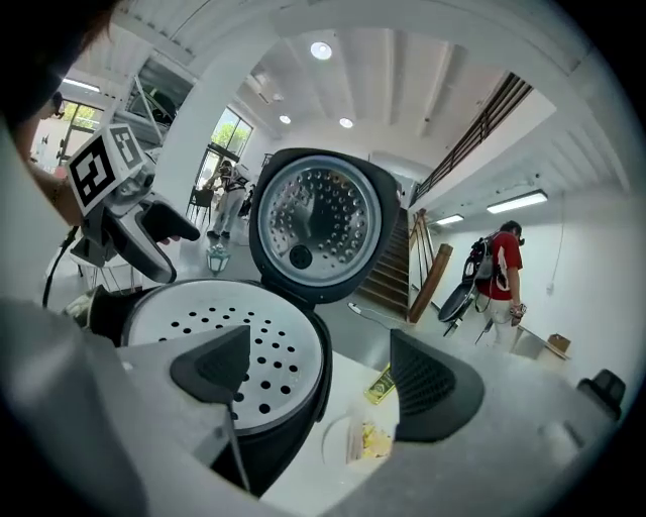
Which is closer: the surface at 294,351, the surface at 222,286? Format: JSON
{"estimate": "surface at 294,351"}

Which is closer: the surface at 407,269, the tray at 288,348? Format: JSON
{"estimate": "tray at 288,348"}

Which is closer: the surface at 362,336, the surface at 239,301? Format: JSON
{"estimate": "surface at 239,301"}

